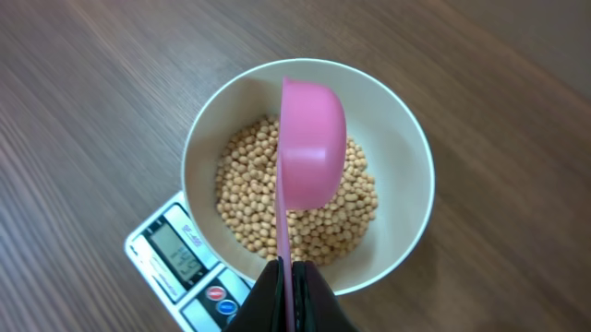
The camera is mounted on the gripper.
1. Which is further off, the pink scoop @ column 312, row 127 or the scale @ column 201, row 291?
The scale
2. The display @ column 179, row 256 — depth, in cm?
25.4 centimeters
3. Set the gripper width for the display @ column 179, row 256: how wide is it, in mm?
20 millimeters
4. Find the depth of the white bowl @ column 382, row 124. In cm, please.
23.4 centimeters
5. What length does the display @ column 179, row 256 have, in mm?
50 millimeters
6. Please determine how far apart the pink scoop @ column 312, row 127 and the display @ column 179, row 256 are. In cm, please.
18.6 centimeters
